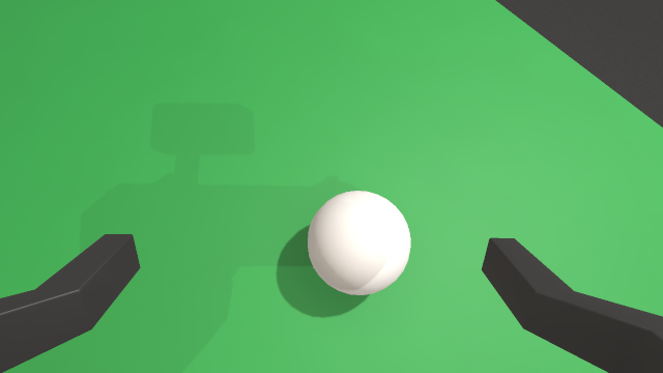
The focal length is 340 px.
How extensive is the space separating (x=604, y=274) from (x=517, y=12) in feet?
5.320

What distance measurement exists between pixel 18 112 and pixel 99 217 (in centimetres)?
12.8

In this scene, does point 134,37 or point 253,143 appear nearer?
point 253,143

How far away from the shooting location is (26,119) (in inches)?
11.02

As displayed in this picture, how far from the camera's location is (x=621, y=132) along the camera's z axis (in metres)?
0.316

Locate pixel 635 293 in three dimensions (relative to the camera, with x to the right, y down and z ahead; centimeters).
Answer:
(22.8, 8.0, 25.3)

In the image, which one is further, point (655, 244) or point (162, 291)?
point (655, 244)

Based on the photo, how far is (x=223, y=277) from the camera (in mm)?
238

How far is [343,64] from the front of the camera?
32.8cm

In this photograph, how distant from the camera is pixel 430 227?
0.866ft

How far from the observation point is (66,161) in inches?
10.50

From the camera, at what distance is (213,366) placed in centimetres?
21.5

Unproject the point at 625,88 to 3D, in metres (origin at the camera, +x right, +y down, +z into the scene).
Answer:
(1.177, -0.392, 1.352)

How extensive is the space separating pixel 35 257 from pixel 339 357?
22.1 cm

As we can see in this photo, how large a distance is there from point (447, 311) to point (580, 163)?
186mm

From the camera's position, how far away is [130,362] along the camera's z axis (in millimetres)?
213

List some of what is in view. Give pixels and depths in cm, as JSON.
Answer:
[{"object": "ball", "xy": [358, 242], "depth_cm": 18.8}]
